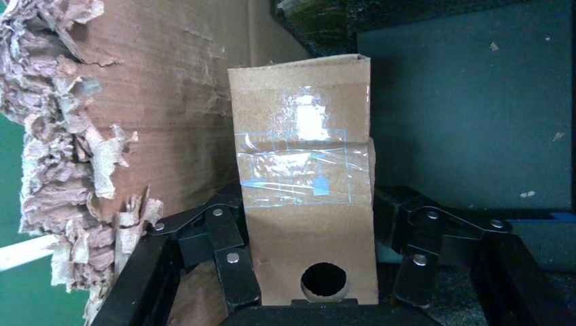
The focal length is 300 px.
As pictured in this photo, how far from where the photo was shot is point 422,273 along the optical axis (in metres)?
0.086

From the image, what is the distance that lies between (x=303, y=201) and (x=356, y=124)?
3.7 centimetres

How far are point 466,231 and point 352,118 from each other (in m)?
0.060

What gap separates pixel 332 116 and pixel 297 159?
0.072 ft

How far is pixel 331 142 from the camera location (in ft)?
0.382

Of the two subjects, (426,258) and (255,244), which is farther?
(255,244)

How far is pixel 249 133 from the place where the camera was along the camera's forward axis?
12.0 centimetres

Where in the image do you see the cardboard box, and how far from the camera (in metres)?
(303,176), 0.120 metres

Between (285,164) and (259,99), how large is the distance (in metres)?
0.028

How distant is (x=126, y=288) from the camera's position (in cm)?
8.4

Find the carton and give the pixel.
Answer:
(81,156)

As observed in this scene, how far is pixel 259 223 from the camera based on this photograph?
0.126m

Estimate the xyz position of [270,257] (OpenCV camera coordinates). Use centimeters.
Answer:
(-0.8, 3.9, 12.8)

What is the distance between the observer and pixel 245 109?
0.119 meters

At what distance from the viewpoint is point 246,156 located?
122 millimetres

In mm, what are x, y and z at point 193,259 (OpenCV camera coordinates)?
(-37, 36, 115)

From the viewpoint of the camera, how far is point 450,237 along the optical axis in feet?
0.348
